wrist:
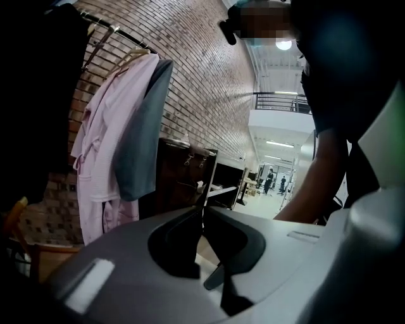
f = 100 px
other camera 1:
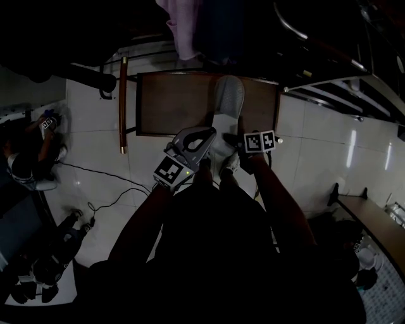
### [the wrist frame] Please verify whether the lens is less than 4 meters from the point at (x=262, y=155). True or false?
False

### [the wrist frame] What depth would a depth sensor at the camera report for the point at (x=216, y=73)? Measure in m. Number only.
1.12

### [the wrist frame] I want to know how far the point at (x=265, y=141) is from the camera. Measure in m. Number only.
3.88

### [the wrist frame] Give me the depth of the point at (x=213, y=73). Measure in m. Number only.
1.05

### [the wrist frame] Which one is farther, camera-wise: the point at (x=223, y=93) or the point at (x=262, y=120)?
point at (x=262, y=120)

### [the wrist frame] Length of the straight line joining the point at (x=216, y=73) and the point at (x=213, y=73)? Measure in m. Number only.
0.11

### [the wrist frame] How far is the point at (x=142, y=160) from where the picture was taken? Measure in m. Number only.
0.25

